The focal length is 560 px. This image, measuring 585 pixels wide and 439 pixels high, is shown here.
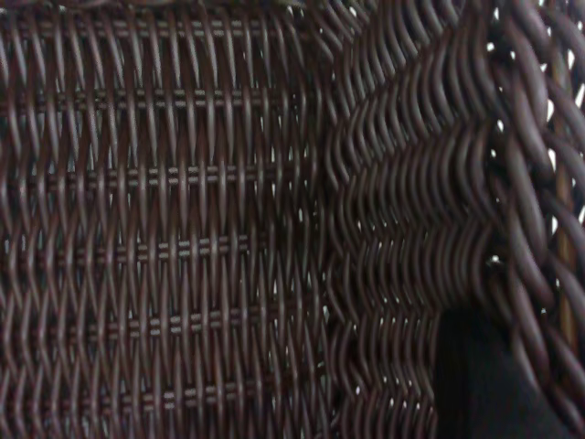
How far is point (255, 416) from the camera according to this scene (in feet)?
0.751

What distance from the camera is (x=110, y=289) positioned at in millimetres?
222

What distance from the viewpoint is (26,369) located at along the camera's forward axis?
214 mm

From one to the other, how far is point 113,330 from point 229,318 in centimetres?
4.5

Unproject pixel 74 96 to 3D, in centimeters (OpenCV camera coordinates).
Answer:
(-8.9, -5.2, 22.4)

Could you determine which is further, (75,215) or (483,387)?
(75,215)

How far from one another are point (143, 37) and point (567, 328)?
7.68 inches

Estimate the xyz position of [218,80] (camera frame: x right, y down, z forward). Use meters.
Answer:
(-0.033, -0.060, 0.233)

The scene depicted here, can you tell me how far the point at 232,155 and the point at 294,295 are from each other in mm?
64

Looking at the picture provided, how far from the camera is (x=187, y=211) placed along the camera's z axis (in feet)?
0.744

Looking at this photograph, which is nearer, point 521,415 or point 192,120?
point 521,415

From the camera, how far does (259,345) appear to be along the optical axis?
231 millimetres

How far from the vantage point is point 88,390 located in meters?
0.219

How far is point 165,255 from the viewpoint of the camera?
0.226 meters

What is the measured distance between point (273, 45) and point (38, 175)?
10.8 cm

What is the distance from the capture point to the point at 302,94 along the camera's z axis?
0.770 ft

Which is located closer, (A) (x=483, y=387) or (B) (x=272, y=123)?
(A) (x=483, y=387)

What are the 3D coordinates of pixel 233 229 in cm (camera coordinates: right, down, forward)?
(-2.7, 0.1, 23.0)

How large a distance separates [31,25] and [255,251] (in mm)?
125

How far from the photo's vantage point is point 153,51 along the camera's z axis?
0.230 m

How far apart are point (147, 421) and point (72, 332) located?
4.6 cm
